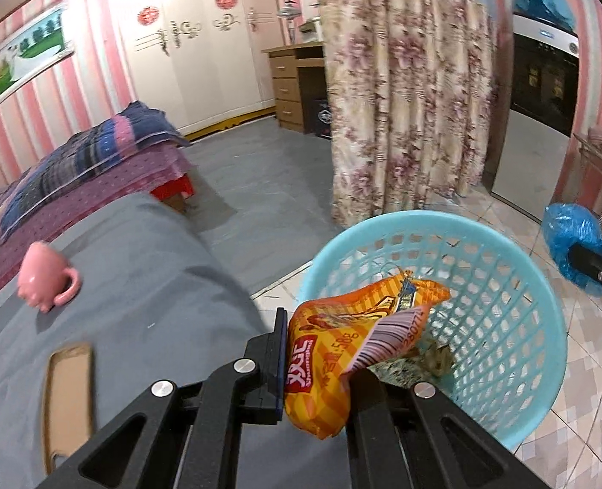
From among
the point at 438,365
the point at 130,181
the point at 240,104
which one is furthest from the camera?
the point at 240,104

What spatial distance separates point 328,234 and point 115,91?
2772 mm

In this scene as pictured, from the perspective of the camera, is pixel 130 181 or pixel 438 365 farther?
pixel 130 181

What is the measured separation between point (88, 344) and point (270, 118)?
2.667m

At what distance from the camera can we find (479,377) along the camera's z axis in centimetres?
24.6

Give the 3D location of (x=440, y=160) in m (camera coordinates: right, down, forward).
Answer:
(0.566, -0.343, 0.924)

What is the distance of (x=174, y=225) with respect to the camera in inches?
13.34

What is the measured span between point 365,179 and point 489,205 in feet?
2.725

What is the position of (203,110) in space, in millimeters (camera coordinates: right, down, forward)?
(-919, -1297, 2177)

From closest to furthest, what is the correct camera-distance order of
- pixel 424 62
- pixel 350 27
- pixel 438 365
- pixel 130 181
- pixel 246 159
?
pixel 438 365 < pixel 350 27 < pixel 424 62 < pixel 130 181 < pixel 246 159

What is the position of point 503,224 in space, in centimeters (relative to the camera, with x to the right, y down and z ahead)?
(95.7, -10.2, 97.3)

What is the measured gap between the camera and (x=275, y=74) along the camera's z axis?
6.027 feet

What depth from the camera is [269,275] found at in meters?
0.921

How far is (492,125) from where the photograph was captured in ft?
3.673

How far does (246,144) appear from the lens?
6.395ft

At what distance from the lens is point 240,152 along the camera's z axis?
1.833m

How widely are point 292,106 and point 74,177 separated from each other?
1.639 metres

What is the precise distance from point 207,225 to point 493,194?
149.4cm

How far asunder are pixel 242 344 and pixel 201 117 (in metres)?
2.562

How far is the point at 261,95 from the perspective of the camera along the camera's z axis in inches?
95.24

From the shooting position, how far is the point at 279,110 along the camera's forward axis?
6.862 ft

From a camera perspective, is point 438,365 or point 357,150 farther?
point 357,150

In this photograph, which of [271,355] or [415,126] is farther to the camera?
[415,126]
